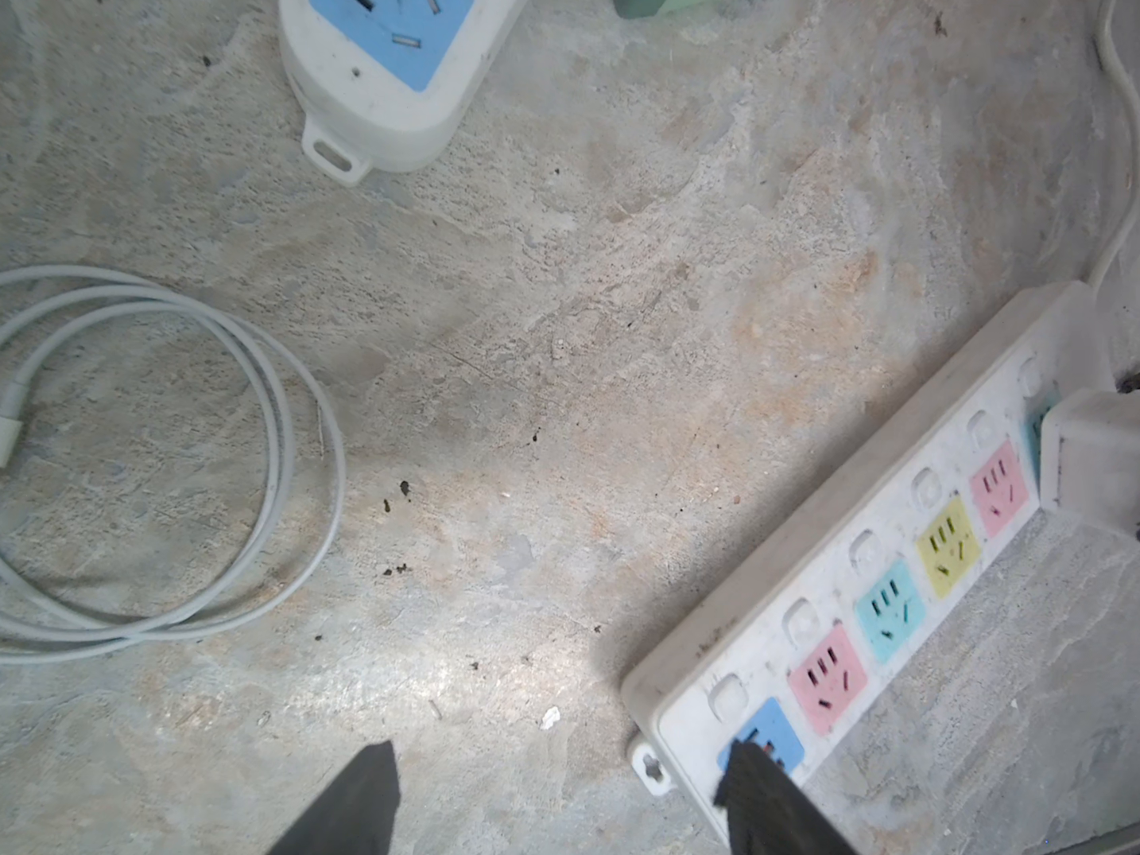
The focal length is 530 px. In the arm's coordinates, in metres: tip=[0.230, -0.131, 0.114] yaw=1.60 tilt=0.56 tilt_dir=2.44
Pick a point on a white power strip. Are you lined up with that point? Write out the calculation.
White power strip: at (792, 647)
Spot straight below the gripper: (455, 588)
Gap right in the image ≈ 0.131 m
Gap up in the image ≈ -0.030 m
Image right, in the arm's axes = (cos(yaw), sin(yaw)) = (cos(1.60), sin(1.60)) = (-0.029, 1.000)
Image up, in the arm's axes = (-sin(yaw), cos(yaw)) = (-1.000, -0.029)
Move = gap right · image right + gap up · image up = 0.131 · (-0.029, 1.000) + (-0.030) · (-1.000, -0.029) = (0.026, 0.132) m
Target = tip + move = (0.230, -0.131) + (0.026, 0.132) = (0.256, 0.001) m
Length of the move = √(0.026² + 0.132²) = 0.135 m
Lined up (within 0.02 m)? 0.135 ≥ 0.02, so no
